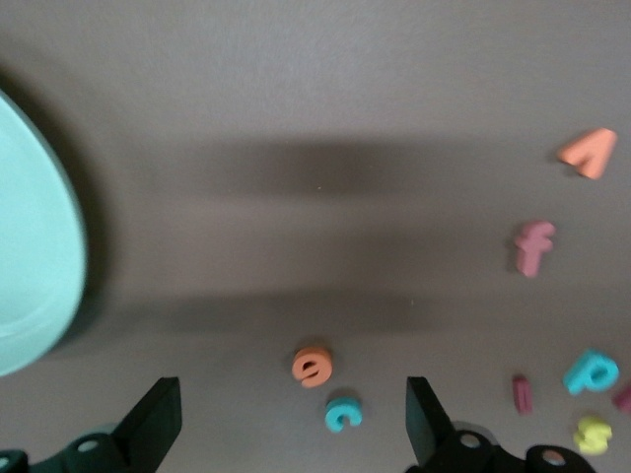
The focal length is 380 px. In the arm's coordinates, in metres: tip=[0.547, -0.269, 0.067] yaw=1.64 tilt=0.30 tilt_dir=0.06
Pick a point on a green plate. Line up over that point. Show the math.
Green plate: at (42, 232)
Going straight down, the gripper lands at: (301, 294)
Gap right in the picture ~ -0.142 m
Gap up in the picture ~ 0.046 m
Picture right, in the arm's axes = (cos(yaw), sin(yaw)) = (cos(1.64), sin(1.64)) = (-0.069, 0.998)
Picture up, in the arm's axes = (-sin(yaw), cos(yaw)) = (-0.998, -0.069)
Move = gap right * picture right + gap up * picture up = -0.142 * (-0.069, 0.998) + 0.046 * (-0.998, -0.069) = (-0.036, -0.145) m
Target = tip + move = (0.547, -0.269) + (-0.036, -0.145) = (0.511, -0.414) m
Length of the move = sqrt((-0.036)**2 + (-0.145)**2) = 0.149 m
Already lined up (within 0.02 m)? 0.149 >= 0.02, so no
